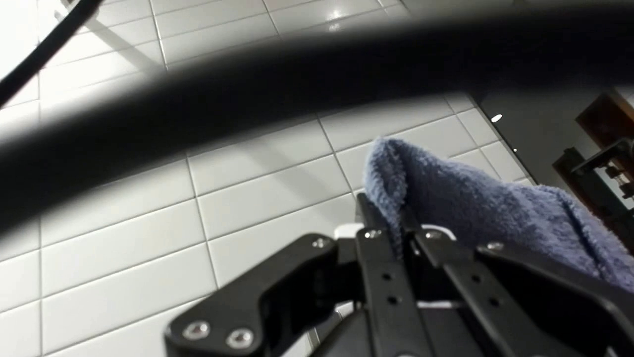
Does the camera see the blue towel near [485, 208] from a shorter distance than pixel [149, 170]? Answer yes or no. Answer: yes
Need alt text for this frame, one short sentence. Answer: A black robot gripper with a blue-grey towel at its fingers in front of a white tiled wall.
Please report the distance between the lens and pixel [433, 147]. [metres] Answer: around 0.608 m
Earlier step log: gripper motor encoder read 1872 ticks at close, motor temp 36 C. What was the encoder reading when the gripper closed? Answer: 1872 ticks
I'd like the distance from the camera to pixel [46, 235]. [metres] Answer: around 0.553 m
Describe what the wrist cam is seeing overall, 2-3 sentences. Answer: A black gripper is in the foreground with a bluish cloth at its fingers, in front of a wall of white rectangular tiles. A blurry dark band and a thin black cable cross the view close to the lens. The right side is darker, with some brown and black items in the background.
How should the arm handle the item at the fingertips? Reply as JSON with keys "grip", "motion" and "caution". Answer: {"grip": "keep the fingers firmly closed on the fabric, it's soft so crushing isn't a concern", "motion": "move slowly so the loose part doesn't swing", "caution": "don't let the hanging fabric snag on nearby items"}
